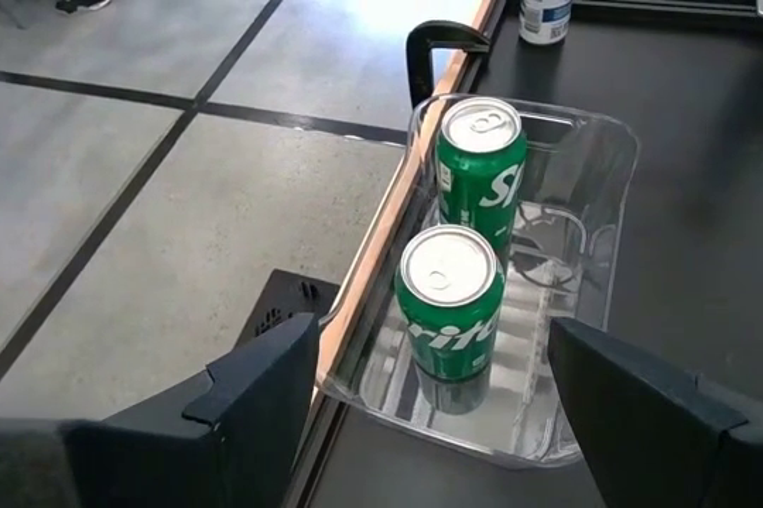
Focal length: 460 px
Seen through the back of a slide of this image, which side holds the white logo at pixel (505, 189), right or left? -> Left
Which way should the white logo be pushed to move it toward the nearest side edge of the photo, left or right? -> Right
